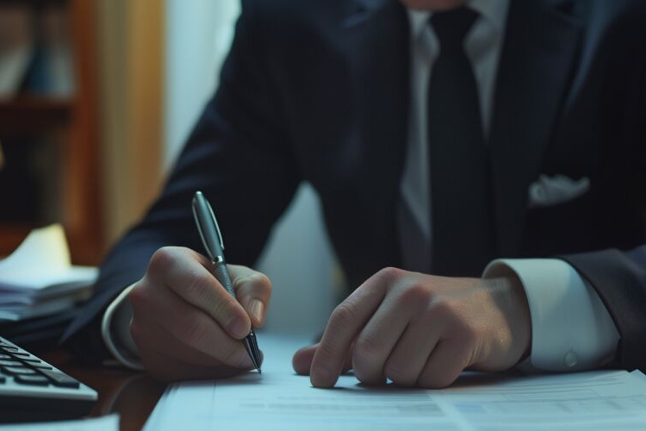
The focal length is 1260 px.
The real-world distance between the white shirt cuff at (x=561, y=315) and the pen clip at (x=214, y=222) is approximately 268 mm.
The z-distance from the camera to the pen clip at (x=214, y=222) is 957 mm.
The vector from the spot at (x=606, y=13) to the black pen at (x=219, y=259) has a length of 449 mm.
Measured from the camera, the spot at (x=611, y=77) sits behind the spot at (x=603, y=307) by 241 mm.
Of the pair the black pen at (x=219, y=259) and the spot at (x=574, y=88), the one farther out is the spot at (x=574, y=88).
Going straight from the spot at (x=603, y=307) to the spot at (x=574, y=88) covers 298 mm.
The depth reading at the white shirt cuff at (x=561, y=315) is 868 mm.
